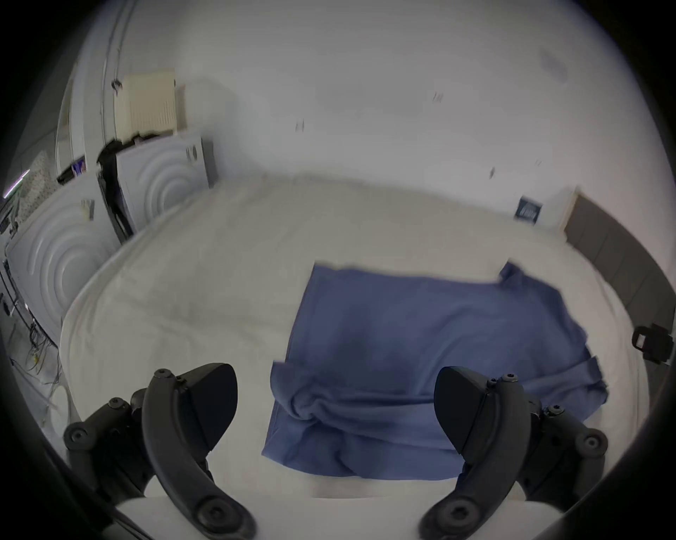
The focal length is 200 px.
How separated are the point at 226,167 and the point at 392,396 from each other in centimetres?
141.7

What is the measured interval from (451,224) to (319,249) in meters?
0.44

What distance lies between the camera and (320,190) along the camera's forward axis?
0.74 metres

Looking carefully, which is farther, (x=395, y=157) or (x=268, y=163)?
(x=268, y=163)

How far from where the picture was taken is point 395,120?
0.72 m

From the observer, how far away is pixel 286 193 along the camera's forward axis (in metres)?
0.70

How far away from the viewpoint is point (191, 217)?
1.830ft

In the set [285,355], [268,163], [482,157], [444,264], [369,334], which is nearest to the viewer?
[285,355]

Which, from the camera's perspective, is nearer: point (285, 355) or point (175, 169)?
point (285, 355)

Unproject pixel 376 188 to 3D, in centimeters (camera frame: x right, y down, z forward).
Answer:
(16.3, -35.0, 79.7)

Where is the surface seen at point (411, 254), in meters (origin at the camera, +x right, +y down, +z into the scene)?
(0.161, -0.038, 0.421)

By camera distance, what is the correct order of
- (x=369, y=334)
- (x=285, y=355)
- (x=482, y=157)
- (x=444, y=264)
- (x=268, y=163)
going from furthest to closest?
(x=268, y=163)
(x=482, y=157)
(x=444, y=264)
(x=369, y=334)
(x=285, y=355)

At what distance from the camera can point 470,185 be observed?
79.7 centimetres

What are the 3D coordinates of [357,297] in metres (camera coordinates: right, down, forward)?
(0.031, 0.043, 0.319)

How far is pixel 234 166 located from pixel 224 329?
1.18 metres

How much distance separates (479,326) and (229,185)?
1.06m

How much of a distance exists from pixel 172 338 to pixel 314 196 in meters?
0.60

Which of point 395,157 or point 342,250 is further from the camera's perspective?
point 395,157

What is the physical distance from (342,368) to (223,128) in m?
1.39

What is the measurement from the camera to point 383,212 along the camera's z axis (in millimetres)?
589

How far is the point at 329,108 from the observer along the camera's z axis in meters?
0.74

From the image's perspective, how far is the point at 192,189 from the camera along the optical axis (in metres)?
0.89

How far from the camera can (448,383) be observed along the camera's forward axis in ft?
0.25
